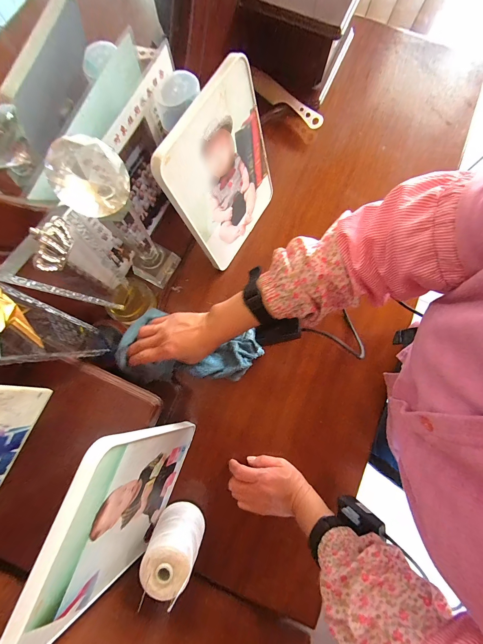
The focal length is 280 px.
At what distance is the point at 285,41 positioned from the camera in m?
0.541

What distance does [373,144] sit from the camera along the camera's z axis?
1.942ft

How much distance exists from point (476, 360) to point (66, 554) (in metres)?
0.379

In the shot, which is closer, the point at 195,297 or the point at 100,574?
the point at 100,574

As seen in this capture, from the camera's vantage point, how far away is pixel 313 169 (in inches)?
22.93

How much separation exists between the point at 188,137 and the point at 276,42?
42.0 cm

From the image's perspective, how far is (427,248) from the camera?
24.5 centimetres

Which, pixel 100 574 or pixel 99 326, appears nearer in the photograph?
pixel 100 574

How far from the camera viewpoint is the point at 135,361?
1.365 feet

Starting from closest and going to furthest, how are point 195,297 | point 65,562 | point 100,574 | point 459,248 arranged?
point 459,248
point 65,562
point 100,574
point 195,297

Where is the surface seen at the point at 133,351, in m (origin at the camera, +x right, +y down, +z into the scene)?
(-0.163, 0.045, 0.421)

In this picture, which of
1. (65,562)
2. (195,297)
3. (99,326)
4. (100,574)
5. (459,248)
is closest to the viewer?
(459,248)

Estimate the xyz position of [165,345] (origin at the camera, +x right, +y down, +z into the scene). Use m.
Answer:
(-0.108, 0.034, 0.398)

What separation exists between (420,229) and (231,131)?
0.963 feet

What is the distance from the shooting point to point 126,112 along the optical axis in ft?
1.161

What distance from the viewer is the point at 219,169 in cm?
41.2

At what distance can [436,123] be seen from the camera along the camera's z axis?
0.606 meters

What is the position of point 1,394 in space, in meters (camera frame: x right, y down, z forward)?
(-0.258, 0.078, 0.299)

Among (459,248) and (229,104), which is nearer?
(459,248)

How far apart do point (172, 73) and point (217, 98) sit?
0.311 feet

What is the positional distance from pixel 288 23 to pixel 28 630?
89.0 cm

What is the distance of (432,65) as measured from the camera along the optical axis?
0.639m

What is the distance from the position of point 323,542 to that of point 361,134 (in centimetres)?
74.0
